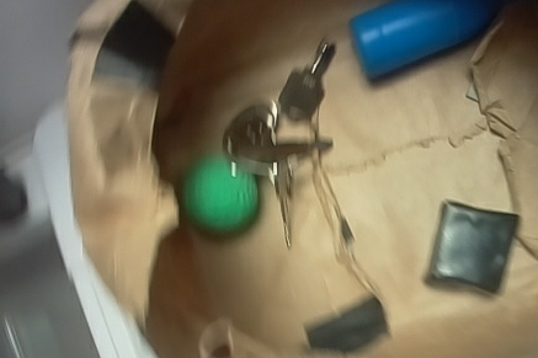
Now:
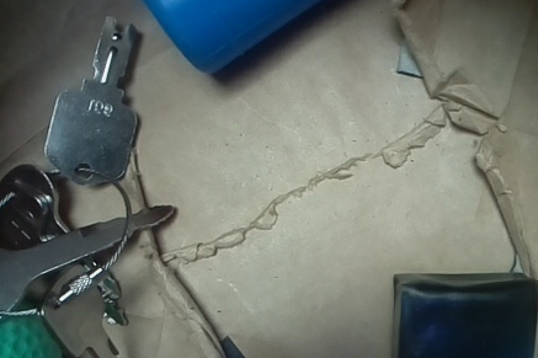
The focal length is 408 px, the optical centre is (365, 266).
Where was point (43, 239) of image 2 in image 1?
[262, 144]
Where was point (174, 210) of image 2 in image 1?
[332, 144]
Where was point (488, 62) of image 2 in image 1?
[516, 100]
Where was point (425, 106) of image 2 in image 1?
[477, 117]
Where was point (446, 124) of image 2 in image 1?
[487, 129]
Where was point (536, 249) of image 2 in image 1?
[524, 206]
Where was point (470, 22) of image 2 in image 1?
[511, 78]
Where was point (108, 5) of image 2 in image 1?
[324, 29]
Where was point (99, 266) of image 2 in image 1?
[290, 162]
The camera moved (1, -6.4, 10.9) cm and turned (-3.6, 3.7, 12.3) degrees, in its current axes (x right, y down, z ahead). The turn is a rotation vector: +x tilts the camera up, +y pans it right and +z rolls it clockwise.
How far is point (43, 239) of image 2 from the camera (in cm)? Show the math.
In image 1: (262, 144)
Lens distortion: too large to triangulate
Estimated depth ≈ 12.3 cm
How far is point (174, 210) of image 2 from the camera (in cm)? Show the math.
In image 1: (332, 144)
Lens distortion: small
Corrected for the turn = (332, 144) rotated by (3.6, -3.7, -12.3) degrees = (276, 127)
Parallax in x = 276 - 174 = 102 px
Pixels from centre = 276 - 365 = -89 px
Depth = (focal length * move right - pixels from centre * move ahead) / parallax = (408 * 1 - (-89) * 10.9) / 102 = (408 - (-970.1)) / 102 = 1378.1 / 102 = 13.5 cm
